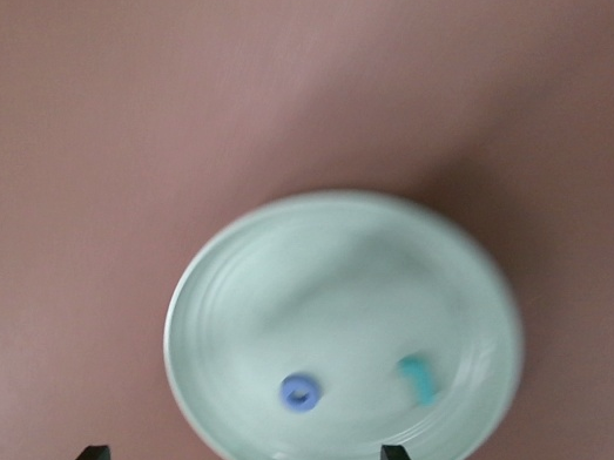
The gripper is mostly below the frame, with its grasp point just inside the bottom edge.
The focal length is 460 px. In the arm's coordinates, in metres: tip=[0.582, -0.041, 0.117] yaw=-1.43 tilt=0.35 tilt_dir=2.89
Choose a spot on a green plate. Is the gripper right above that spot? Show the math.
Green plate: pixel (249, 279)
Spot straight below the gripper: (285, 309)
Offset right in the image ~ -0.021 m
Offset up in the image ~ 0.019 m
Image right, in the arm's axes = (cos(yaw), sin(yaw)) = (cos(-1.43), sin(-1.43)) = (0.140, -0.990)
Image up, in the arm's axes = (-sin(yaw), cos(yaw)) = (0.990, 0.140)
Move = offset right * image right + offset up * image up = -0.021 * (0.140, -0.990) + 0.019 * (0.990, 0.140) = (0.016, 0.023) m
Target = tip + move = (0.582, -0.041) + (0.016, 0.023) = (0.598, -0.018) m
Length of the move = sqrt(0.016**2 + 0.023**2) = 0.028 m
Lined up (within 0.02 m)? 0.028 >= 0.02, so no
